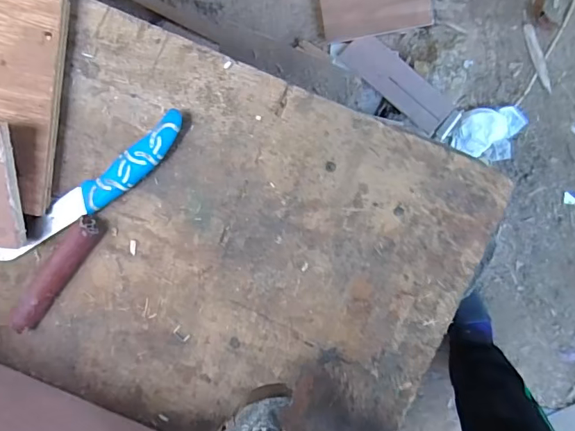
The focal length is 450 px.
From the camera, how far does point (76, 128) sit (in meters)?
0.34

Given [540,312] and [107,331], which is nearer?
[107,331]

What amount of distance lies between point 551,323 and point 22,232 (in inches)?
45.60

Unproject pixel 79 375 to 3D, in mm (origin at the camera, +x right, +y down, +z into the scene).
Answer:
(-163, 126, 346)

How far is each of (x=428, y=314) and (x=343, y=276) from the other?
0.07 meters

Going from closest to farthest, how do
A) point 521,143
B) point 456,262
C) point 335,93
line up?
point 456,262, point 335,93, point 521,143

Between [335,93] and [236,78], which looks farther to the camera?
[335,93]

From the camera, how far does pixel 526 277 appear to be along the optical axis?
43.56 inches

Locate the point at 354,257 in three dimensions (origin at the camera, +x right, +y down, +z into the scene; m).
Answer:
(0.048, 0.031, 0.327)

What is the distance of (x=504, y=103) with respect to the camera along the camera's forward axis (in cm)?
107.1

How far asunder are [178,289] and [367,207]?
0.503ft

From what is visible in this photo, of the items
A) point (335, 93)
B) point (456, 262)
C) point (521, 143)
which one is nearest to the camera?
point (456, 262)

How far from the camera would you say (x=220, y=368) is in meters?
0.34

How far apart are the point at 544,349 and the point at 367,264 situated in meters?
1.00

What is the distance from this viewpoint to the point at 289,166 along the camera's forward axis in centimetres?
32.8

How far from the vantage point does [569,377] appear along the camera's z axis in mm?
1093

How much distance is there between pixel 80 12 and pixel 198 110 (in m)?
0.11

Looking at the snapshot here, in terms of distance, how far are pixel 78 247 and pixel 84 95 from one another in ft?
0.37

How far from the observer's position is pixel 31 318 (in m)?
0.34

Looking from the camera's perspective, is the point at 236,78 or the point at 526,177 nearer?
the point at 236,78

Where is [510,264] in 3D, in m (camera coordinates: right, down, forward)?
(0.542, 0.120, 1.111)

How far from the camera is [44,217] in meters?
0.34

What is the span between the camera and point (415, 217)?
1.062 feet
